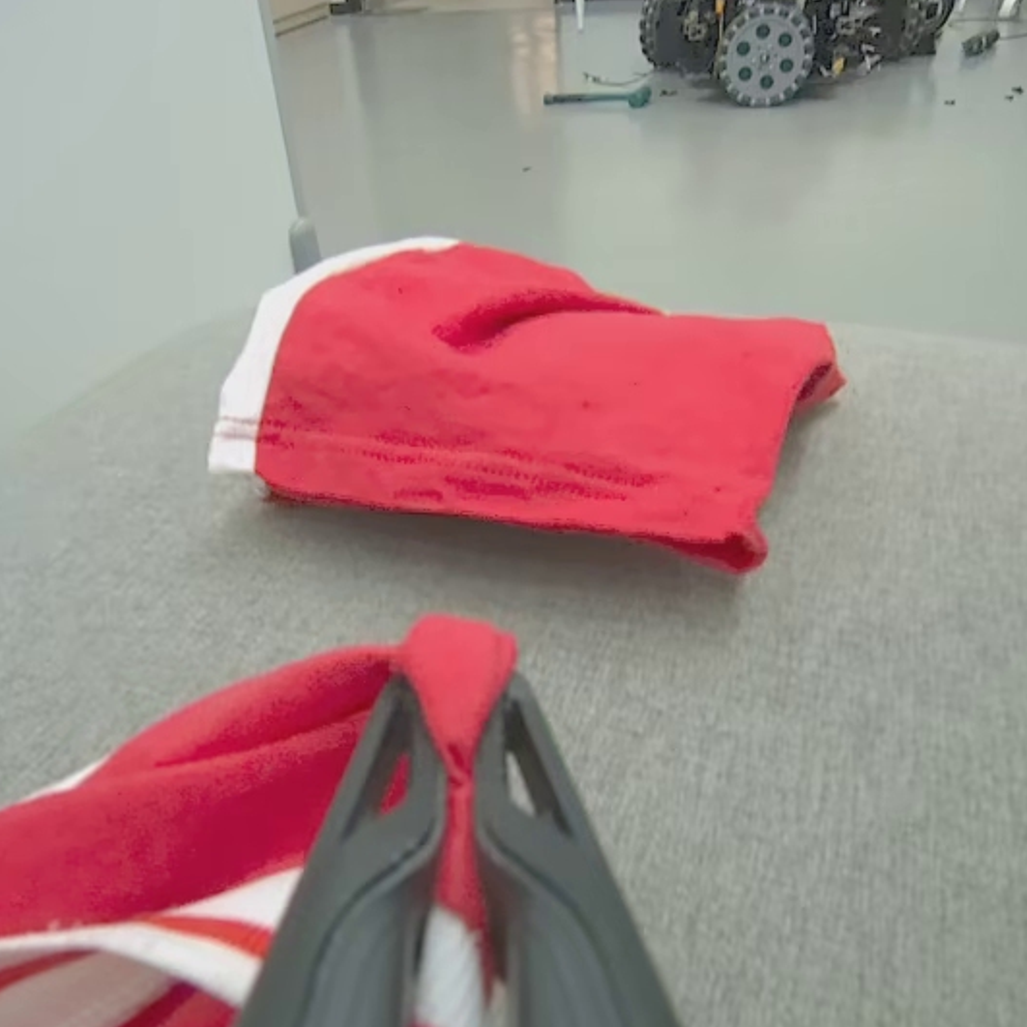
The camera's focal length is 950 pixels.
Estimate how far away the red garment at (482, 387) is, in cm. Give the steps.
Physical size ≈ 15.2 cm
Edges: (244, 349), (784, 436)
Size in pixels = √((784 - 244)² + (436 - 349)²) = 547 px
Distance = focal length × physical size / size in pixels = 950 × 15.2 / 547 = 26.4 cm
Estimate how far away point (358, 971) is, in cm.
6.7
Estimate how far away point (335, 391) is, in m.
0.262
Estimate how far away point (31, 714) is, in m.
0.236
